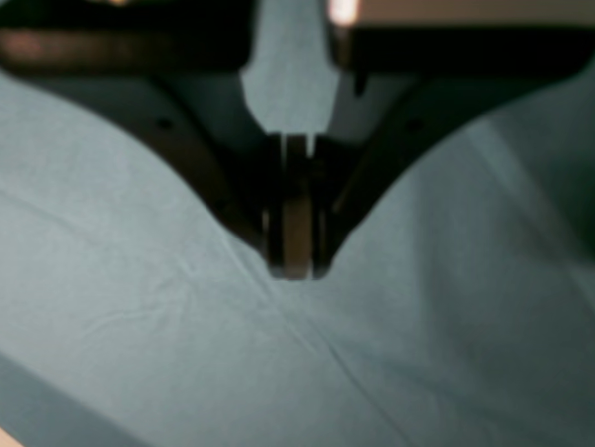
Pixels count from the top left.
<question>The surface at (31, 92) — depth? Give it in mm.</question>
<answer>Approximately 261 millimeters</answer>
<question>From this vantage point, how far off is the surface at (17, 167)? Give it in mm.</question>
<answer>Approximately 280 millimeters</answer>
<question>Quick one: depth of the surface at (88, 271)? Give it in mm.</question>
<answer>Approximately 274 millimeters</answer>
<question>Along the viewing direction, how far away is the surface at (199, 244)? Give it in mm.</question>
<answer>Approximately 235 millimeters</answer>
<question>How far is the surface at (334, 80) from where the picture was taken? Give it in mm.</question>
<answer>Approximately 188 millimeters</answer>
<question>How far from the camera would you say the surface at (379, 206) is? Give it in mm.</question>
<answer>Approximately 193 millimeters</answer>
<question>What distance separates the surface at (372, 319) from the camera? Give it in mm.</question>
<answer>Approximately 206 millimeters</answer>
